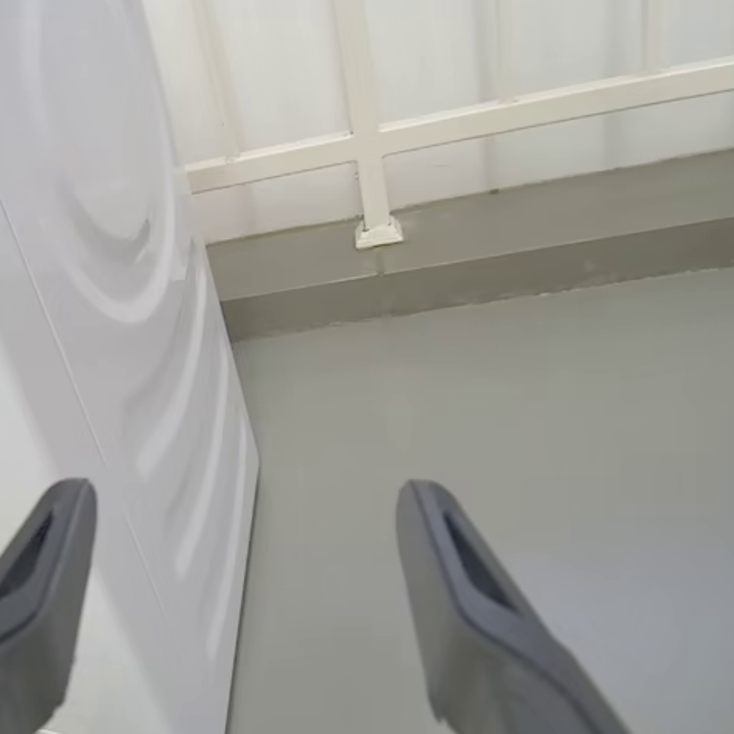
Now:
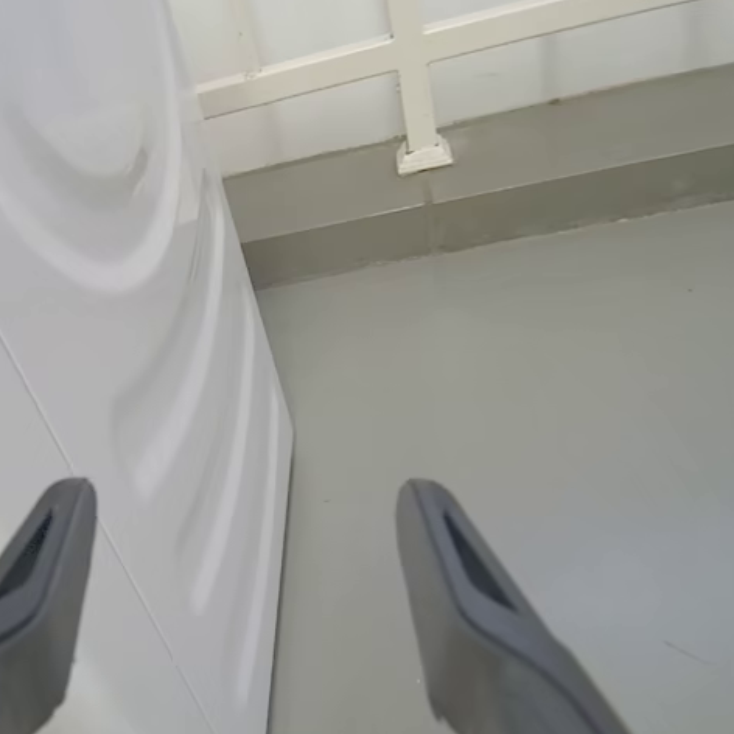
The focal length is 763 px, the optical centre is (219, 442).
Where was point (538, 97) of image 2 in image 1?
[480, 186]
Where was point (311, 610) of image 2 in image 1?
[271, 604]
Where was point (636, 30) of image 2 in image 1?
[563, 134]
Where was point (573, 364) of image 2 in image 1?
[498, 410]
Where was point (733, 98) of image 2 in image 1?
[641, 194]
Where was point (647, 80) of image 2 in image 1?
[573, 176]
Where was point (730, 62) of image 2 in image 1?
[642, 164]
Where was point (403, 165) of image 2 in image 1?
[360, 241]
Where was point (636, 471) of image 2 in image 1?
[543, 496]
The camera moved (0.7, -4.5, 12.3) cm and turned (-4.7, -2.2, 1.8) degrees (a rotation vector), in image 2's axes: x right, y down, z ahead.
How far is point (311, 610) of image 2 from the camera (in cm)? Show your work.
Match in image 1: (271, 604)
Lens distortion: small
With the camera's turn undone = (271, 604) rotated by (4.7, 2.2, -1.8) degrees = (304, 538)
Parallax in y = 538 - 610 = -72 px
Pixels from centre = 538 - 442 = 96 px
Depth = (focal length · move down - pixels from centre · move ahead) / parallax = (763 · (-4.5) - 96 · 12.3) / (-72) = (-3433.5 - 1180.8) / (-72) = -4614.3 / (-72) = 64.1 cm
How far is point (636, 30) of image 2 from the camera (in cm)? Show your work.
Match in image 1: (563, 134)
Lens distortion: too large to triangulate
Depth ≈ 105.7 cm
